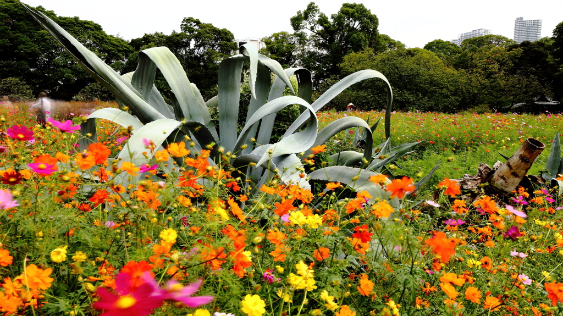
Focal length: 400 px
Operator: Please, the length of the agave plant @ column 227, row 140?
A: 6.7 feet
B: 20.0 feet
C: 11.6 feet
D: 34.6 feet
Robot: C: 11.6 feet
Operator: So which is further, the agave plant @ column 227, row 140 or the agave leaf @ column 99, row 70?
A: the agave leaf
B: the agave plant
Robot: B: the agave plant
